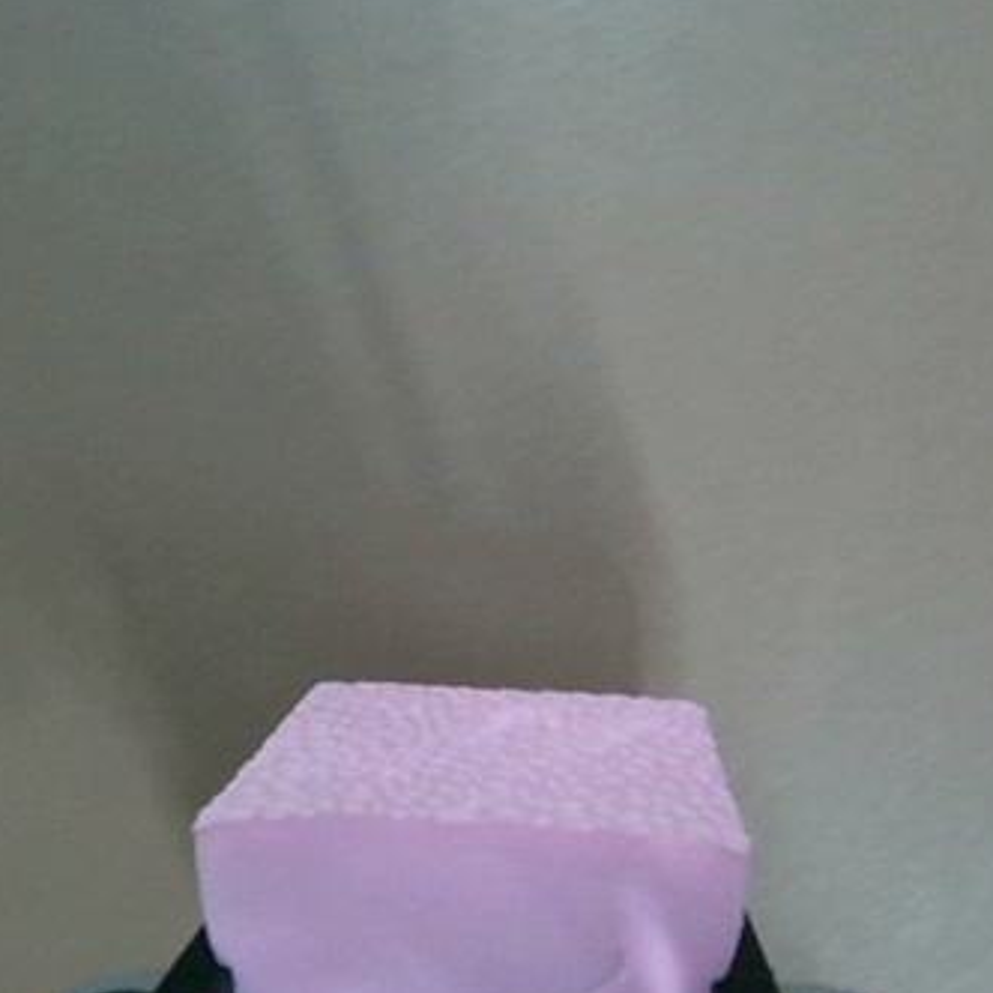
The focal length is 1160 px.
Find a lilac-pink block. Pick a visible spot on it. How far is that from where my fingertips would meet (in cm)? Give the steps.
Where the fingertips would meet: pixel (489, 959), depth ≈ 16.4 cm
Lilac-pink block: pixel (477, 895), depth ≈ 12.2 cm
Ahead = object depth - fingertip depth = 12.2 - 16.4 = -4.2 cm
Right of the fingertips ≈ 0.1 cm
Down from the fingertips ≈ -2.3 cm
Straight-line distance = √(ahead² + right² + down²) = √((-4.2)² + 0.1² + (-2.3)²) = 4.8 cm
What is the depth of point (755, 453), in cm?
19.7
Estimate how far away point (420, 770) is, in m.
0.139
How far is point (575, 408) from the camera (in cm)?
19.6
